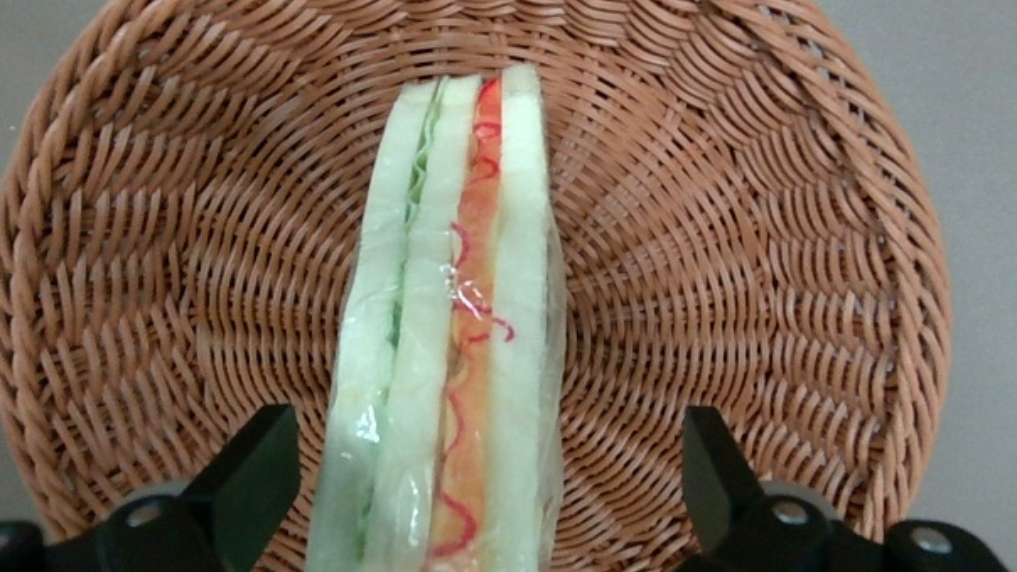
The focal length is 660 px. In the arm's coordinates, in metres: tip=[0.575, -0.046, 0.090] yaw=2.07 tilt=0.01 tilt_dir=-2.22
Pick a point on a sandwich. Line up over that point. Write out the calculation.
Sandwich: pixel (456, 351)
Where the gripper would land: (495, 415)
Gap right in the picture: about -0.009 m
Gap up in the picture: about 0.020 m
Picture right, in the arm's axes = (cos(yaw), sin(yaw)) = (cos(2.07), sin(2.07)) = (-0.479, 0.878)
Picture up, in the arm's axes = (-sin(yaw), cos(yaw)) = (-0.878, -0.479)
Move = gap right * picture right + gap up * picture up = -0.009 * (-0.479, 0.878) + 0.020 * (-0.878, -0.479) = (-0.013, -0.017) m
Target = tip + move = (0.575, -0.046) + (-0.013, -0.017) = (0.562, -0.063) m
Length of the move = sqrt((-0.013)^2 + (-0.017)^2) = 0.021 m
Lined up before the move (within 0.02 m)? 0.021 >= 0.02, so no
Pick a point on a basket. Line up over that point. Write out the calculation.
Basket: pixel (726, 179)
Where the gripper would land: (495, 415)
Gap right in the picture: about 0.078 m
Gap up in the picture: about 0.049 m
Picture right, in the arm's axes = (cos(yaw), sin(yaw)) = (cos(2.07), sin(2.07)) = (-0.479, 0.878)
Picture up, in the arm's axes = (-sin(yaw), cos(yaw)) = (-0.878, -0.479)
Move = gap right * picture right + gap up * picture up = 0.078 * (-0.479, 0.878) + 0.049 * (-0.878, -0.479) = (-0.080, 0.045) m
Target = tip + move = (0.575, -0.046) + (-0.080, 0.045) = (0.495, -0.001) m
Length of the move = sqrt((-0.080)^2 + 0.045^2) = 0.092 m
Lined up before the move (within 0.02 m)? 0.092 >= 0.02, so no
